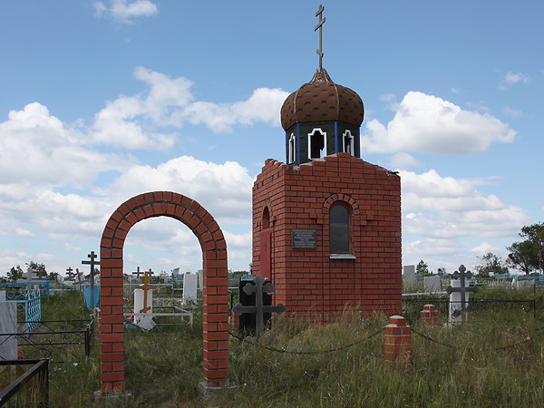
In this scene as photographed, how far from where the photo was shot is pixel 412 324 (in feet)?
39.7

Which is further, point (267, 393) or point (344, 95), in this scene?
point (344, 95)

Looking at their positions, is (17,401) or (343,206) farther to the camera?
(343,206)

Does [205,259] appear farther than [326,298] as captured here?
No

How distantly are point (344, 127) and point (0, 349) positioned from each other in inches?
333

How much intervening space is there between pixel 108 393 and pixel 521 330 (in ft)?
21.8

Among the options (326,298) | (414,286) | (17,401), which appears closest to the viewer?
(17,401)

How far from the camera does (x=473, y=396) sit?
675 centimetres

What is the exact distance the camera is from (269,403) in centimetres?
741

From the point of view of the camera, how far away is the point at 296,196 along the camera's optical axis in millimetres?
12707

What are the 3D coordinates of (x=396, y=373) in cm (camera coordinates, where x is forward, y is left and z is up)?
(741, -145, -196)

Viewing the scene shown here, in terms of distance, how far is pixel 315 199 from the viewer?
505 inches

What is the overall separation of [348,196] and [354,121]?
2.31m

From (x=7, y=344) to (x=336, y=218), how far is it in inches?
259

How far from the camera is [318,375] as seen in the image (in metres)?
8.12

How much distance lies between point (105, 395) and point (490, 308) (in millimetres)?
10707

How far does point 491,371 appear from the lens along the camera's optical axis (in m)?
7.34

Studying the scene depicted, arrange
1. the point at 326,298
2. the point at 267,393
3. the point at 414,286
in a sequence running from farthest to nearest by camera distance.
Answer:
the point at 414,286
the point at 326,298
the point at 267,393

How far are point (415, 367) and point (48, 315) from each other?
13.5 metres

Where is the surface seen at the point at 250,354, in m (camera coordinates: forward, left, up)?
(8.99, 0.30, -2.11)

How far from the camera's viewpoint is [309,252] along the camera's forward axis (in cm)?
1272

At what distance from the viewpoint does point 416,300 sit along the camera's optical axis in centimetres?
1573

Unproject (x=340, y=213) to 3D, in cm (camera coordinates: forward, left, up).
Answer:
(1320, -141, -20)
